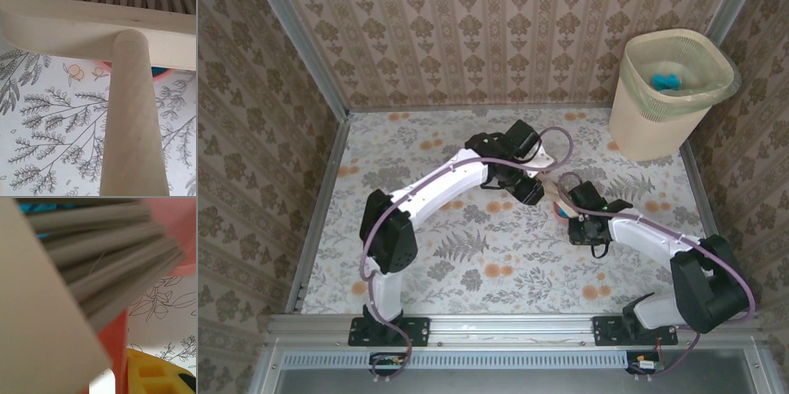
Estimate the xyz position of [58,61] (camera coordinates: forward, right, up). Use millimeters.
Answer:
(239, -32, 29)

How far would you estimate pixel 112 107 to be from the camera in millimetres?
115

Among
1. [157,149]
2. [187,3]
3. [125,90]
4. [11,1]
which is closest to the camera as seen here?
[157,149]

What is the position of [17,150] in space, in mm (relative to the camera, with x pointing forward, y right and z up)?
(231, -64, -42)

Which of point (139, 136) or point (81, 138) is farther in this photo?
point (81, 138)

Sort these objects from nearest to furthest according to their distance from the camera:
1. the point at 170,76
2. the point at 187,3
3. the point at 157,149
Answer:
the point at 157,149 → the point at 187,3 → the point at 170,76

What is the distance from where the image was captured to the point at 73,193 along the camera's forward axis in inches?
9.21

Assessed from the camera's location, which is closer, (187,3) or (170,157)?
(187,3)

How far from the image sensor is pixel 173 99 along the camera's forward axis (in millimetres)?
248

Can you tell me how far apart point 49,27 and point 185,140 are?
6.14 inches

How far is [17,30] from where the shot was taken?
165mm

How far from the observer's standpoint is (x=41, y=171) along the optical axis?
232 millimetres

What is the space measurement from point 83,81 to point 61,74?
0.060ft

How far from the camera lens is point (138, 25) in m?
0.156

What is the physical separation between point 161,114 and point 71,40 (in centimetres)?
11.8

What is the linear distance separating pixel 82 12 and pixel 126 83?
0.060 meters

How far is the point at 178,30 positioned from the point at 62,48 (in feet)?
0.216

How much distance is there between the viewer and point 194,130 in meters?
0.249

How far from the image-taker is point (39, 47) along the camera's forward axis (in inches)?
6.70

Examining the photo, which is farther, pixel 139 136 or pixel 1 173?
pixel 1 173

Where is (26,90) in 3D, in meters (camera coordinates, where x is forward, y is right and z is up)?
(0.235, -0.056, 0.006)

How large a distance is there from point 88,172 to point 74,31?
0.410 feet

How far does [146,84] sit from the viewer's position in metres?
0.122
